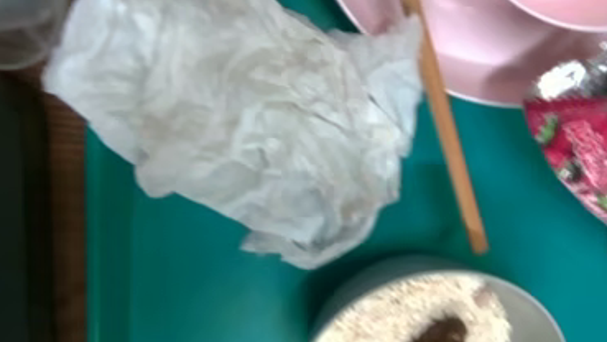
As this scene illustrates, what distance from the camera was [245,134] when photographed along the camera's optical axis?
0.21 metres

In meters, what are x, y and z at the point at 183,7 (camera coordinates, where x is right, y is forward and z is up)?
(-0.039, 0.181, 0.054)

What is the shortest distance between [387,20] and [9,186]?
17.1 cm

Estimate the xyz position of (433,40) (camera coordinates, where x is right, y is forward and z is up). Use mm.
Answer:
(54, 220, 54)

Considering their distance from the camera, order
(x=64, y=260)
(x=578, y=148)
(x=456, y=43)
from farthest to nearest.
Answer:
(x=64, y=260) → (x=456, y=43) → (x=578, y=148)

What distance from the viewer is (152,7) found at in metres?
0.19

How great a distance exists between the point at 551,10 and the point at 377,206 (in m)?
0.10

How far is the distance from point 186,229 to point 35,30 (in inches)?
3.87

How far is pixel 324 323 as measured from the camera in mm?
221

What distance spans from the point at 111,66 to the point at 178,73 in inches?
0.93

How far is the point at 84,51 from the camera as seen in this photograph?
0.19 m

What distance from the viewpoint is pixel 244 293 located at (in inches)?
9.83

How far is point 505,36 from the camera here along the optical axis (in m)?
0.22

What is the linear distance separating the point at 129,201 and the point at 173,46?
0.248ft

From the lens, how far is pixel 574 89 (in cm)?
18.4

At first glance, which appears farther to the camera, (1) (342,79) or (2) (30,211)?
(2) (30,211)

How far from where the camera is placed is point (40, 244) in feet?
0.77

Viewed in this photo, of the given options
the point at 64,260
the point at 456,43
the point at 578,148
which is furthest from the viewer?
the point at 64,260

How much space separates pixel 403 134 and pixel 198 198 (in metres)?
0.09

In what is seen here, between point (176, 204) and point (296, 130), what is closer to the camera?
point (296, 130)

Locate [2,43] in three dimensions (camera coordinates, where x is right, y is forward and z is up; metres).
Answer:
(-0.114, 0.212, 0.048)

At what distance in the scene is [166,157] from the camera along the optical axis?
0.21m

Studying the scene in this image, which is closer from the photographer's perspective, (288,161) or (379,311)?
(288,161)
